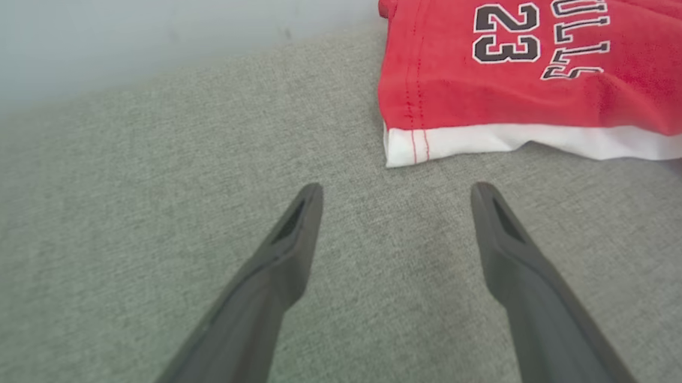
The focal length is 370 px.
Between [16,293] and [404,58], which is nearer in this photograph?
[16,293]

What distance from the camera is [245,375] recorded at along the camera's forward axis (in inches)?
2.70

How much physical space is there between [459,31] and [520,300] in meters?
0.14

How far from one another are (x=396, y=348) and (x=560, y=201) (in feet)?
0.27

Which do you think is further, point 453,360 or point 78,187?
point 78,187

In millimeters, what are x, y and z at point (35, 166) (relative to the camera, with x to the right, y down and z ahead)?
(-113, -9, 147)

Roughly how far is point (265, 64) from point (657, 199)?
18.3 cm

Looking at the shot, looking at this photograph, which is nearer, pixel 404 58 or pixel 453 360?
pixel 453 360

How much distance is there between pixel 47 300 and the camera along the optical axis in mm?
117

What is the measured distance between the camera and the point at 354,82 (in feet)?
0.56

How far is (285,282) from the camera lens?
0.282 feet

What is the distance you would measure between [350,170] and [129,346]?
8.7 cm

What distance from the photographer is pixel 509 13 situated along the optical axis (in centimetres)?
16.0

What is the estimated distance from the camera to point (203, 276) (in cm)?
11.9

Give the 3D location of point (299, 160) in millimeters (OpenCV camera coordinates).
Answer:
(-15, -12, 143)

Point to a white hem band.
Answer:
[549,140]

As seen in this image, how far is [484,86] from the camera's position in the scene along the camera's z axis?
140mm

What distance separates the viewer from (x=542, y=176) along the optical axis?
0.446 feet
